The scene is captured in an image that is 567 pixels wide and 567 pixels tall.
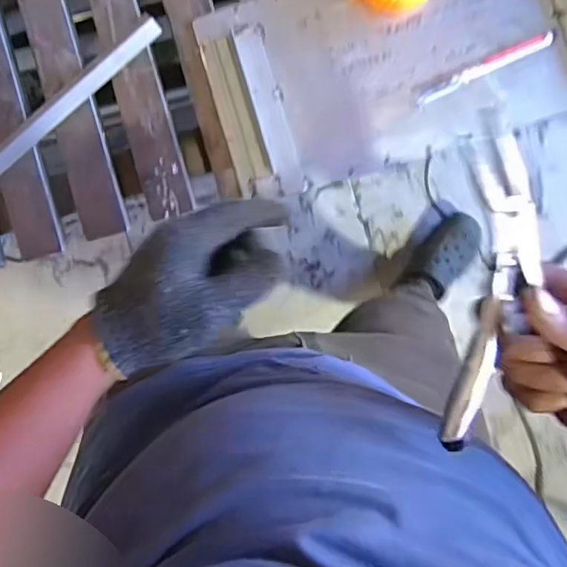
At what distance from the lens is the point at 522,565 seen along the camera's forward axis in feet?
1.138

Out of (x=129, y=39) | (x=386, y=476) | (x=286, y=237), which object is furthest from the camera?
(x=286, y=237)

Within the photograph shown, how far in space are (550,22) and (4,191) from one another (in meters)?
0.574

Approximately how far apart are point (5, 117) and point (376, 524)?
0.490 m

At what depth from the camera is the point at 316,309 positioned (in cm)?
145.7

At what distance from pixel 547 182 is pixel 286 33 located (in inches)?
43.46

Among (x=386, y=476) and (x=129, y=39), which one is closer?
(x=386, y=476)

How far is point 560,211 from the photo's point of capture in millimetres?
1449

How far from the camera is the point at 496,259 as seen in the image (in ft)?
1.267

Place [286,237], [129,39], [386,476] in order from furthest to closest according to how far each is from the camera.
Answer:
[286,237], [129,39], [386,476]

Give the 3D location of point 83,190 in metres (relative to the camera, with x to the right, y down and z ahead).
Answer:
(-0.216, -0.101, 0.547)

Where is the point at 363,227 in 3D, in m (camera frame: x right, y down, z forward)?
(0.186, -0.156, 1.422)

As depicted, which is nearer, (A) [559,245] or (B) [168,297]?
(B) [168,297]

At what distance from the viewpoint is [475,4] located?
51.7cm

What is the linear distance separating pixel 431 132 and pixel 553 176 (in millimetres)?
1000

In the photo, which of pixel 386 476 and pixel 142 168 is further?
pixel 142 168

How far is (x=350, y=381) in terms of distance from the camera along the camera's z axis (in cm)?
47.1

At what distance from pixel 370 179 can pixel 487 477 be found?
42.51 inches

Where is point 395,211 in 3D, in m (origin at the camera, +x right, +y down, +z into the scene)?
(0.260, -0.192, 1.407)

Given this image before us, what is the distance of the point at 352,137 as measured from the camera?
54.9 centimetres

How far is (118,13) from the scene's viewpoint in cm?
50.6

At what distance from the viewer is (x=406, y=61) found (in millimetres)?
535

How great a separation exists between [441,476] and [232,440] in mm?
121
